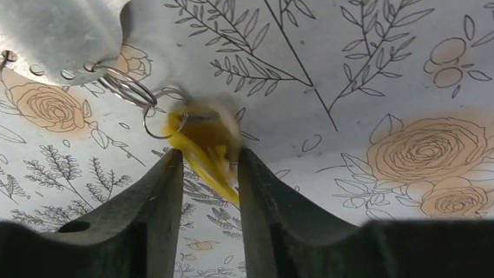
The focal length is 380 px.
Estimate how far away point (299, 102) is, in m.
0.127
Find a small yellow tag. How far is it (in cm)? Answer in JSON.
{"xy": [207, 142], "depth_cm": 13.9}
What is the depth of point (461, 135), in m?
0.131
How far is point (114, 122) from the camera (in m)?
0.143
